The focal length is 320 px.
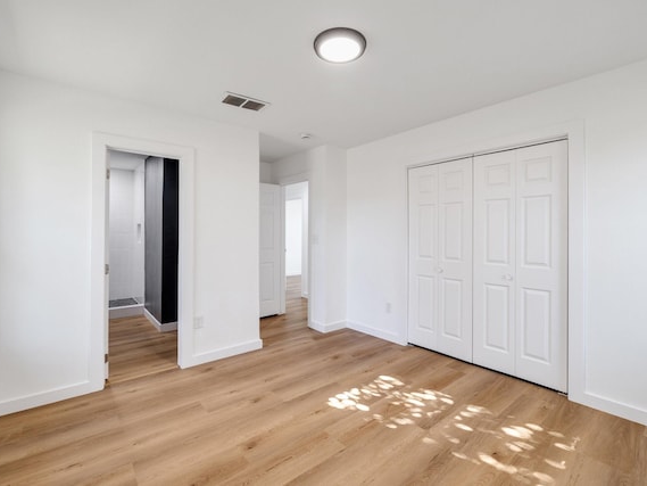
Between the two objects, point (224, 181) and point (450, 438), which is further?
point (224, 181)

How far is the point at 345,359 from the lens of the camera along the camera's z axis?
341 centimetres

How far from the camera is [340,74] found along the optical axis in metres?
2.40

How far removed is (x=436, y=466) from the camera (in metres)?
1.84

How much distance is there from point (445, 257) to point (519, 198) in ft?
3.03

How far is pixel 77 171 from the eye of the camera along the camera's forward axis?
2.67m

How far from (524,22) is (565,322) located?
2.23m

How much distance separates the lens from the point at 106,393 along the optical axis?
2.71 meters

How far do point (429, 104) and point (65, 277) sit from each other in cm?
344

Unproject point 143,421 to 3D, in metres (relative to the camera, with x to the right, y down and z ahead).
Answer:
(-1.27, 1.26, 2.29)

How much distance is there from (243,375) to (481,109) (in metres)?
3.38

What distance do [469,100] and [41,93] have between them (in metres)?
3.50

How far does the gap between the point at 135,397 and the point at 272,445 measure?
135 centimetres

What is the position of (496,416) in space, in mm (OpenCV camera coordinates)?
(1259, 1258, 2319)

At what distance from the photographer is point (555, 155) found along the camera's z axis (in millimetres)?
2644

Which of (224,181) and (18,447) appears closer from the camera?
(18,447)

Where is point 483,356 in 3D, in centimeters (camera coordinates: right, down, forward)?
(158, 112, 314)

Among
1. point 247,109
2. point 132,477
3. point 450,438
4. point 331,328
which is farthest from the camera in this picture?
point 331,328

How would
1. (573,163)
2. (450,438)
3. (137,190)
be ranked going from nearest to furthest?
1. (450,438)
2. (573,163)
3. (137,190)

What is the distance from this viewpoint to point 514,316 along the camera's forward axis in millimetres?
2913

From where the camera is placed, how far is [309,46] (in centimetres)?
205

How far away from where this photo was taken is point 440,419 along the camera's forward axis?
229 centimetres
